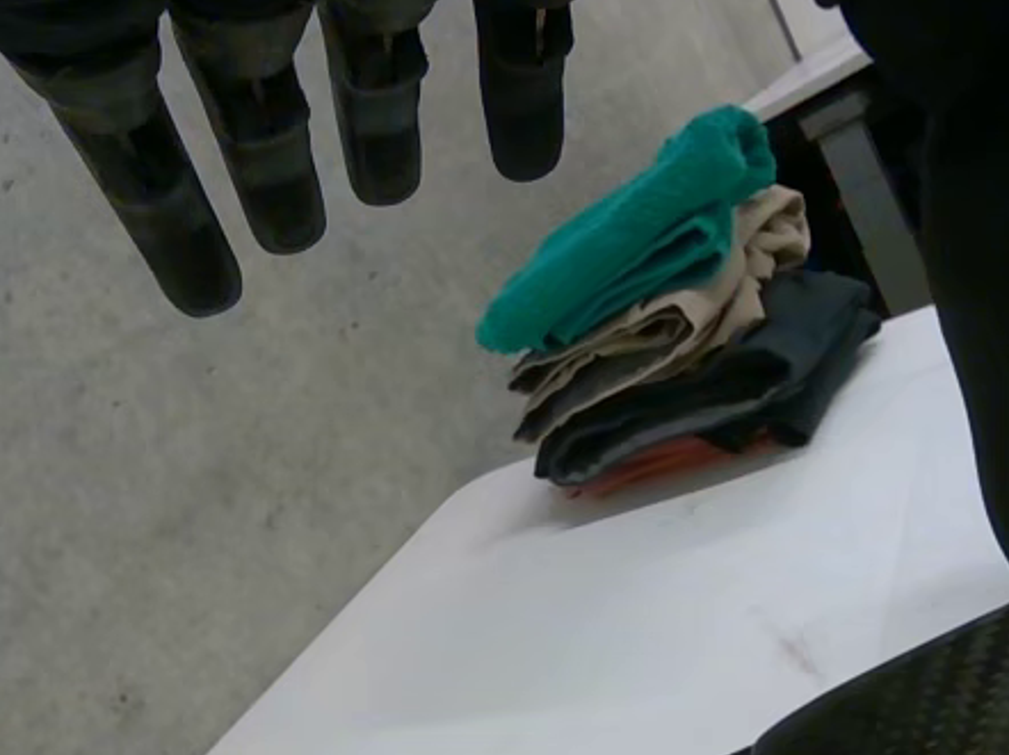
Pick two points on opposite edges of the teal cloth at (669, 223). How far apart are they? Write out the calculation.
Real span ≈ 22.0 cm
Edges: (510, 352), (768, 144)
Span in the image = √((768 - 510)² + (352 - 144)²) = 331 px
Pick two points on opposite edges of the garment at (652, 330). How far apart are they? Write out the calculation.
Real span ≈ 26.0 cm
Edges: (522, 423), (805, 223)
Span in the image = √((805 - 522)² + (423 - 223)²) = 347 px
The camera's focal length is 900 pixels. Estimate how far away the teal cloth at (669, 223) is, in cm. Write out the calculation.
Distance = focal length · real span / span in the image = 900 · 22.0 / 331 = 59.8 cm
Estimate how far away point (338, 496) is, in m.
0.877
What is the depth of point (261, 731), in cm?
68.4
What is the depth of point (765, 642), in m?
0.427
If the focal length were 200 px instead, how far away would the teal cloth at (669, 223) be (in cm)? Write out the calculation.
Distance = focal length · real span / span in the image = 200 · 22.0 / 331 = 13.3 cm
